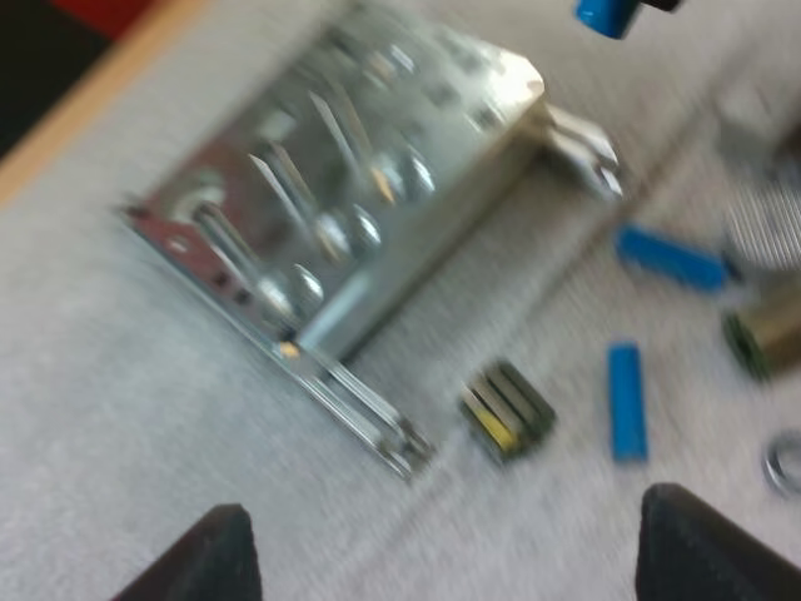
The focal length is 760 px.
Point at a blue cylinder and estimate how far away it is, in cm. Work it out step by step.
Pixel: (627, 407)
Edges: (624, 342), (630, 459)
Size in pixels = sqrt((630 - 624)^2 + (459 - 342)^2) = 117 px
True size: about 6.6 cm
Distance from the camera = focal length * true size / size in pixels = 760 * 6.6 / 117 = 42.9 cm
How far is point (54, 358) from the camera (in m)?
0.536
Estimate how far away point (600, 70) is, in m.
0.528
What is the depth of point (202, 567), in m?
0.083
